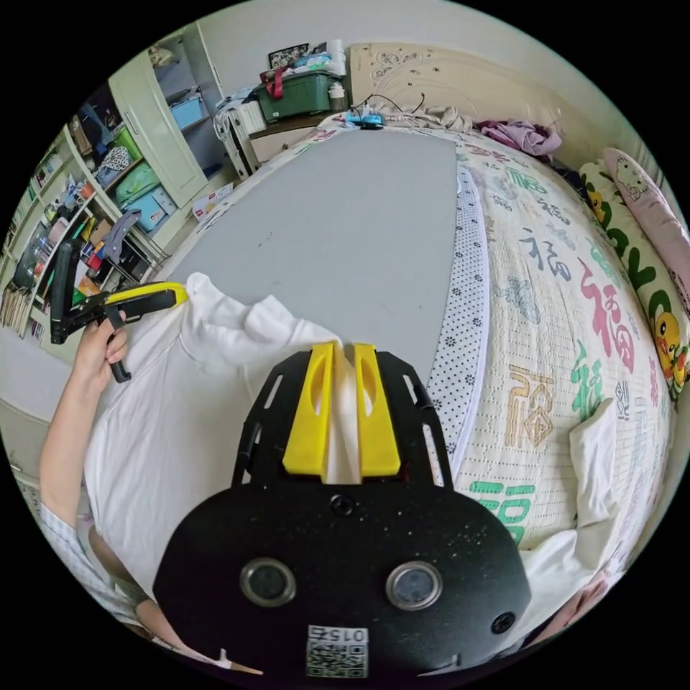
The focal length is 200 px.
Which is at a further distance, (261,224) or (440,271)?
(261,224)

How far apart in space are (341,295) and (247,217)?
0.36 m

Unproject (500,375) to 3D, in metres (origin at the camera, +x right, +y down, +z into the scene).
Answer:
(0.199, 0.030, 0.210)

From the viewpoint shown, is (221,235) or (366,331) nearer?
(366,331)

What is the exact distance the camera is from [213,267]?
341 millimetres

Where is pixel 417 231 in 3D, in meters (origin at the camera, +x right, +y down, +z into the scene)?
(0.131, -0.208, 0.306)

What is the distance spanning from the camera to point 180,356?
0.25m

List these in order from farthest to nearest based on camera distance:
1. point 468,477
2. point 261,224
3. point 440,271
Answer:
1. point 261,224
2. point 440,271
3. point 468,477

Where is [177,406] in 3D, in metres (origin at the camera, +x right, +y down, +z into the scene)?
(-0.230, 0.077, 0.225)

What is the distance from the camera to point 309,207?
0.37 m

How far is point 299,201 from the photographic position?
0.39m

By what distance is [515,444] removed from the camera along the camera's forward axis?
17.9 cm

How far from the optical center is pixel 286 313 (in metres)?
0.26

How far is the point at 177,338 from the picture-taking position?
0.873 ft

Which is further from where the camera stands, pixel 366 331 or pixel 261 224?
pixel 261 224

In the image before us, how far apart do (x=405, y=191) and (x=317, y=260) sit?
0.928 feet

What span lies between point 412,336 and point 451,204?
0.34 m

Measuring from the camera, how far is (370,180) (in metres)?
0.39

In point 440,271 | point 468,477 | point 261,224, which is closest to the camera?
point 468,477

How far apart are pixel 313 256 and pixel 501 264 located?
0.32 meters

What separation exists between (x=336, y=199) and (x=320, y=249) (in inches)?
6.79

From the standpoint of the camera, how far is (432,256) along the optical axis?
28.0 centimetres

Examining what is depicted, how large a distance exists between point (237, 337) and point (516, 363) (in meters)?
0.37
